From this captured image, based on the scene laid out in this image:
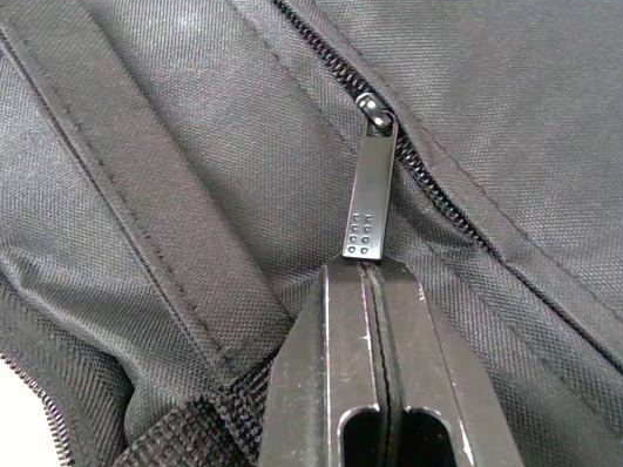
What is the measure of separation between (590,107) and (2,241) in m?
0.14

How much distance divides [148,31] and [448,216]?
0.09 m

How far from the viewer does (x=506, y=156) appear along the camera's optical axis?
102 mm

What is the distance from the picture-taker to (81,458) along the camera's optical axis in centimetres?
8.3

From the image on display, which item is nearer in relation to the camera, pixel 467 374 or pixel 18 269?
pixel 467 374

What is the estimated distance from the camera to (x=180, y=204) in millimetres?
94

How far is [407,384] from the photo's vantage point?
60mm

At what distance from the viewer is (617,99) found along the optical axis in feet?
0.34

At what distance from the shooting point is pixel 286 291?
0.10 m

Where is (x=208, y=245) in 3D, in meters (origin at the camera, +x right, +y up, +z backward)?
(-0.020, -0.002, -0.091)

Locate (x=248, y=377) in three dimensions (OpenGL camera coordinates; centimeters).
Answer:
(-1.1, -2.5, -8.1)

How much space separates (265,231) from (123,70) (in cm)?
5.2

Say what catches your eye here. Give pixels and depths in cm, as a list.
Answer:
- webbing strap (121,170): 9.4 cm

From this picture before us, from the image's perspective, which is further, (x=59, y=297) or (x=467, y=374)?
(x=59, y=297)

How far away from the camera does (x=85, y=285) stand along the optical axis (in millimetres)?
95

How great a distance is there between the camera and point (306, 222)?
0.10 meters

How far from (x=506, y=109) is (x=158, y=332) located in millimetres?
90

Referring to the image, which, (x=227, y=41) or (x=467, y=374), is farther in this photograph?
(x=227, y=41)
